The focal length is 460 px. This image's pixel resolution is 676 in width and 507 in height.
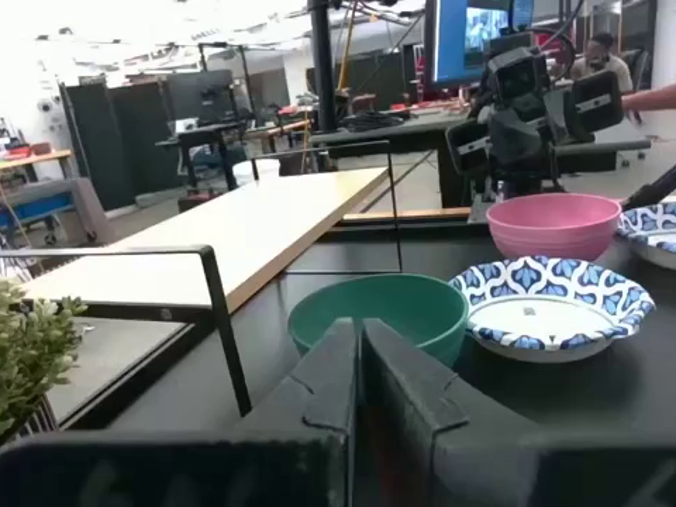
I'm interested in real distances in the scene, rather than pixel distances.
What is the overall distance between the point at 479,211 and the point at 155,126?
452.1 cm

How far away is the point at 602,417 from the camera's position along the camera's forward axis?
335 millimetres

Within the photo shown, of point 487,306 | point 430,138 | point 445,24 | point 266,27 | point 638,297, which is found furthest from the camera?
point 266,27

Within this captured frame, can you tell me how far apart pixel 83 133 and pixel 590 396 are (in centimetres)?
519.1

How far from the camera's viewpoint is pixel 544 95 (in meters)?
0.513

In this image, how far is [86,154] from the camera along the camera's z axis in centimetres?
457.4

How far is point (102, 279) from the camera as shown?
1.053 feet

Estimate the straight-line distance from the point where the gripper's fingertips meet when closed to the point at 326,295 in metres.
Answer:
0.328

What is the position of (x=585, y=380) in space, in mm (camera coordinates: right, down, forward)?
(199, 103, 375)

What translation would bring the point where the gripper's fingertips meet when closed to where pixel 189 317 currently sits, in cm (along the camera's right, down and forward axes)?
(-9.1, 1.7, 15.1)

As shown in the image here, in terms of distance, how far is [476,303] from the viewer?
19.37 inches

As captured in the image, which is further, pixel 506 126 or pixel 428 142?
pixel 428 142

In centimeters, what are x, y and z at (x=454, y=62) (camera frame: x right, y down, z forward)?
(25.7, -42.4, 102.6)

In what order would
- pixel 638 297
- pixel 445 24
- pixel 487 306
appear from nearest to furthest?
pixel 638 297 < pixel 487 306 < pixel 445 24

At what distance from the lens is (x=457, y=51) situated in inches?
40.37

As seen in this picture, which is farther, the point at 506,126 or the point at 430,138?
the point at 430,138

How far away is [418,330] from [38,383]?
30.2 cm

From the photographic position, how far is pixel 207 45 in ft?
14.314

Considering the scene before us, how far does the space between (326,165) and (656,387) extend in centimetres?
102.4

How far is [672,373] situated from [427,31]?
2.623ft

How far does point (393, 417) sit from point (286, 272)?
63.5 centimetres

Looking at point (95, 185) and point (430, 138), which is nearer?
point (430, 138)

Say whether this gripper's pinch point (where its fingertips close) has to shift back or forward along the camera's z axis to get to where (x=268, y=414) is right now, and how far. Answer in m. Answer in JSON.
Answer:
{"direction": "back", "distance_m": 0.048}

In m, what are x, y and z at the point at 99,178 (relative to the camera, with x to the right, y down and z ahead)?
(-2.520, -0.795, 4.683)

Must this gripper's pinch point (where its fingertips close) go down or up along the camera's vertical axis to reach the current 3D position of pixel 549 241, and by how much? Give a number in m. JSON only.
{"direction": "up", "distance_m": 0.033}

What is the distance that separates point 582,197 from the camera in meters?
0.605

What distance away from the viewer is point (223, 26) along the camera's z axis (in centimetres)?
440.8
